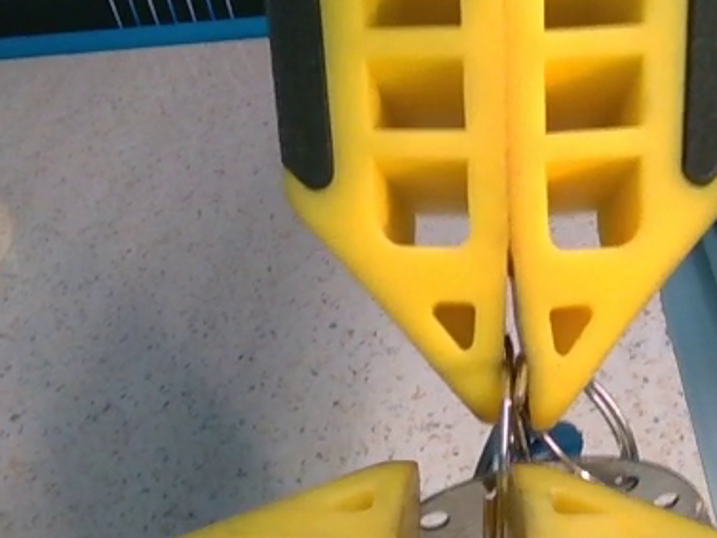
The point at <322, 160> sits 8.3 cm from the camera.
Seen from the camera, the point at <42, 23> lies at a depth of 73.7 cm.
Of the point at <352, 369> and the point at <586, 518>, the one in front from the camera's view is the point at <586, 518>.
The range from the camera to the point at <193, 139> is 51.6 cm.
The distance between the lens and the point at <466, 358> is 8.6 cm.
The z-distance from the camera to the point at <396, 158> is 8.1 cm.
